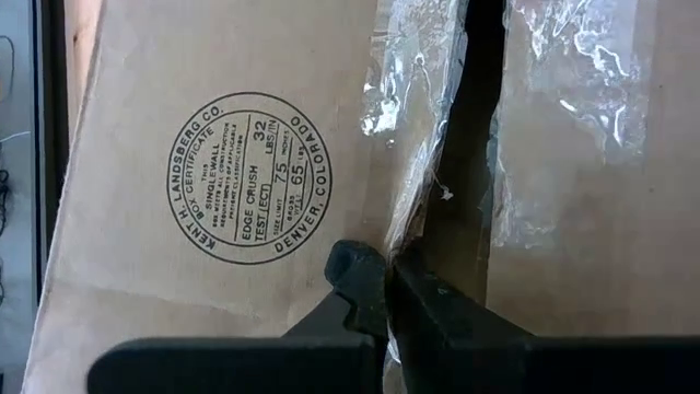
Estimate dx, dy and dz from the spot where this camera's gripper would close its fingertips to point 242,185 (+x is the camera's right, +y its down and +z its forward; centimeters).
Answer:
(-5.3, -2.5, 2.6)

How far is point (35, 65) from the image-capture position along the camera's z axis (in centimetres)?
31.2

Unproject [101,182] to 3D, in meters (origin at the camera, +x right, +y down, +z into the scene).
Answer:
(-0.097, -0.007, 0.135)

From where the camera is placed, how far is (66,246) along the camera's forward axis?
13.5 cm

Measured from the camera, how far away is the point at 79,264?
134mm

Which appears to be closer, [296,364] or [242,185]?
[296,364]

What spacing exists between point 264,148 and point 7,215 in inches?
12.70

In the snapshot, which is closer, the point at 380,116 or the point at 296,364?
the point at 296,364

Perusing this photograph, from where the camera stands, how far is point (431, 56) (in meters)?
0.12

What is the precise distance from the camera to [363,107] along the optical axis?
133 millimetres

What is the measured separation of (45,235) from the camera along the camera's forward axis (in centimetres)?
28.9

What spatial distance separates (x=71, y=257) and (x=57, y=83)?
0.845 ft

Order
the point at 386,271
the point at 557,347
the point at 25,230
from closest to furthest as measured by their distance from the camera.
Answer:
1. the point at 557,347
2. the point at 386,271
3. the point at 25,230

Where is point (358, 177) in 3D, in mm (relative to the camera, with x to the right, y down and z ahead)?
(2, -8, 131)

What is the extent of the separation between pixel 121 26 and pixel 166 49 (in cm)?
2.3

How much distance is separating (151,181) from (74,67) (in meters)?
0.25

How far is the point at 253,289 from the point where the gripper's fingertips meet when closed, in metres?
0.06

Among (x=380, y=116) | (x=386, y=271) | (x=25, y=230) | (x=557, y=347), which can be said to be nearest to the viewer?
(x=557, y=347)

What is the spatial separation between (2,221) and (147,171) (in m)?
0.29

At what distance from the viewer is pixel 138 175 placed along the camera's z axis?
0.436ft

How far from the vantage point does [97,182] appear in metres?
0.14

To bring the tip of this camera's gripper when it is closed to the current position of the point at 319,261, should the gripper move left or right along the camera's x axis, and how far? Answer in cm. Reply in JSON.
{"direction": "left", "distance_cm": 2.2}

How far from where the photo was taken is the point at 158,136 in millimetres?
132

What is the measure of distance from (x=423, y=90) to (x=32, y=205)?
1.139 feet

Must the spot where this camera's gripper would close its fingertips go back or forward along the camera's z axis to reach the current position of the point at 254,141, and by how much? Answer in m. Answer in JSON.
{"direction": "forward", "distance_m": 0.026}

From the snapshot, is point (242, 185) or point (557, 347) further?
point (242, 185)

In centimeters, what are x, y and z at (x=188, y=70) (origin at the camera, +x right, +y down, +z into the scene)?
(-6.1, -4.8, 13.1)
